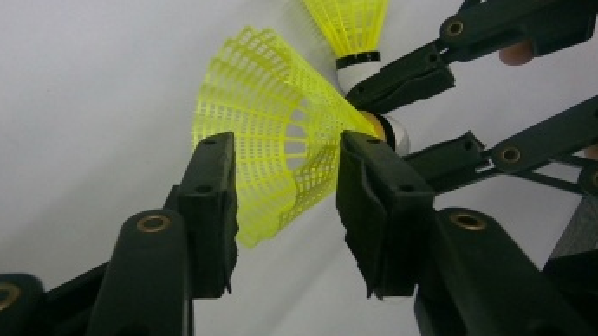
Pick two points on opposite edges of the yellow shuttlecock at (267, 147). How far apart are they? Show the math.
Physical size ≈ 6.1 cm
Endpoints: (202, 85), (322, 198)
Size in pixels = √((322 − 202)² + (198 − 85)²) = 165 px
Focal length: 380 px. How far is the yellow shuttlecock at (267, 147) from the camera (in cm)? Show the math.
Distance from the camera = focal length × physical size ÷ size in pixels = 380 × 6.1 ÷ 165 = 14.0 cm
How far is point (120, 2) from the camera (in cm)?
21.9
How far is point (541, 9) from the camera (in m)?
0.115
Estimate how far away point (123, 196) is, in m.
0.197
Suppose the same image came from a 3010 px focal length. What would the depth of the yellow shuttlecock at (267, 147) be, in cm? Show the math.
Distance from the camera = focal length × physical size ÷ size in pixels = 3010 × 6.1 ÷ 165 = 111.3 cm
